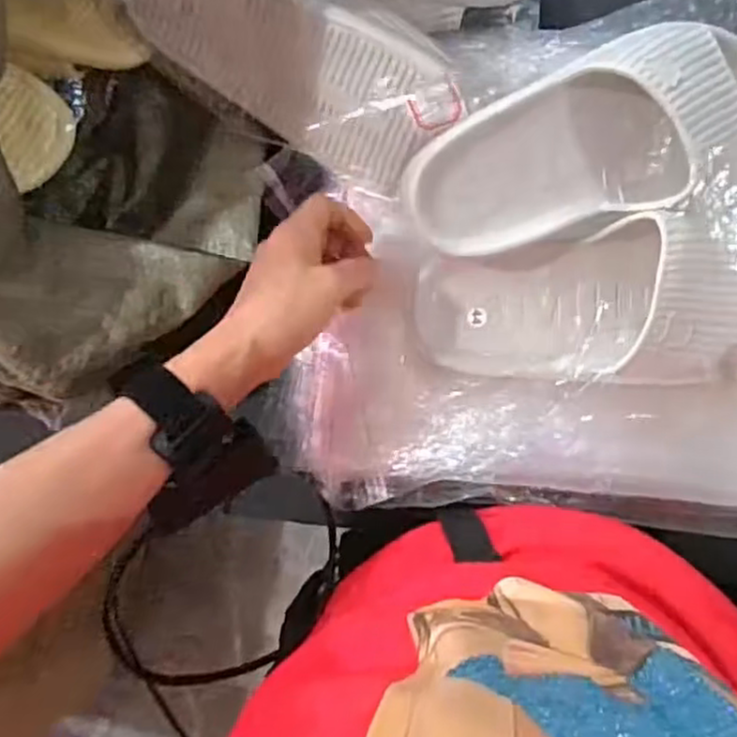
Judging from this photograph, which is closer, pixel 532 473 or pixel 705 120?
pixel 705 120

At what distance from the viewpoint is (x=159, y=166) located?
21.45 inches

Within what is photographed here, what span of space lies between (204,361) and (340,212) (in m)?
0.13

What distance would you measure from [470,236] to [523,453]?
0.14 m

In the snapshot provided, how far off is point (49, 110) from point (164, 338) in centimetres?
16.7

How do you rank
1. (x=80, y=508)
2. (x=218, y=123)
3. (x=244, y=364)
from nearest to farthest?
1. (x=80, y=508)
2. (x=244, y=364)
3. (x=218, y=123)

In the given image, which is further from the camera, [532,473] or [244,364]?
[532,473]

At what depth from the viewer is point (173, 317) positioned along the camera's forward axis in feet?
1.58

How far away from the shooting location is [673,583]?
1.337 feet

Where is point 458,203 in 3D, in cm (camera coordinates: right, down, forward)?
(5.5, -10.2, 42.2)

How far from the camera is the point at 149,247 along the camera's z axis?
1.537 feet

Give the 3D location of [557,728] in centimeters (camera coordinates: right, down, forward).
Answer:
(5.1, 9.5, 19.8)

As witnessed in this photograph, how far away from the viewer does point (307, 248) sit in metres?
0.41

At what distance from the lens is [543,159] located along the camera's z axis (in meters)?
0.42

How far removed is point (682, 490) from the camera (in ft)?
1.47

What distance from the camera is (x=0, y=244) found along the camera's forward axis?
46.4cm

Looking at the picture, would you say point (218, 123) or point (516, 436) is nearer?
point (516, 436)

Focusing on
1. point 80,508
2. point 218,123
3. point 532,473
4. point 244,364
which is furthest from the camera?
point 218,123

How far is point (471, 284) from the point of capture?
46.4 cm

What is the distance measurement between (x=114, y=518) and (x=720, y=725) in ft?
0.88

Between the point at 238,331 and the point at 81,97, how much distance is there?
235mm

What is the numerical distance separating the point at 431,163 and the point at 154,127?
235 mm

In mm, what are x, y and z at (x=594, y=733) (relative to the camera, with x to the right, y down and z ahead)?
(62, 97, 198)
